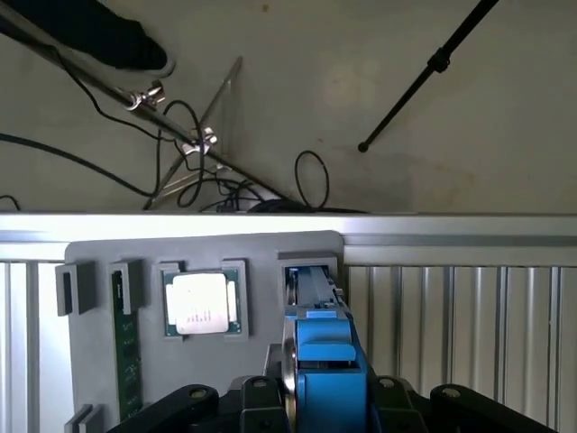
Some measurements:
What's the z-distance of pixel 231,238 from the camera? 260 mm.
Depth of pixel 14,179 from the viewer? 1116 mm.
how much deeper in the frame is pixel 77,208 than pixel 289,378 997 mm.
Tell me whether pixel 551,58 is closer to the camera than pixel 105,352. (yes/no) No.
depth from camera for pixel 96,160 1113 mm.
What's the straight distance from pixel 96,160 over to pixel 77,208? 165 mm.
Length of the straight line joining pixel 14,179 and pixel 231,238? 1199 mm.
I need the actual distance from pixel 289,378 to pixel 105,352, not the on-screen one. 212 mm.
